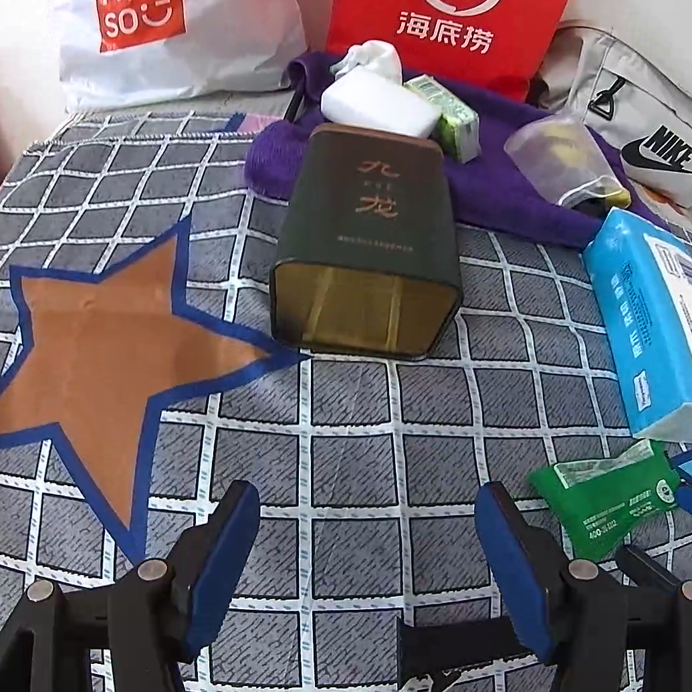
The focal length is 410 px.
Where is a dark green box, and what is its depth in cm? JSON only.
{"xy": [364, 273], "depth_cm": 15.5}
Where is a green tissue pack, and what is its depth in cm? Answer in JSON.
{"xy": [457, 128], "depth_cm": 26.3}
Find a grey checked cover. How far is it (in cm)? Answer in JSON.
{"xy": [368, 457], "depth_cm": 18.1}
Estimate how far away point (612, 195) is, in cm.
28.5
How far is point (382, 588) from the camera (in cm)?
15.5
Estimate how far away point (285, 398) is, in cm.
18.8
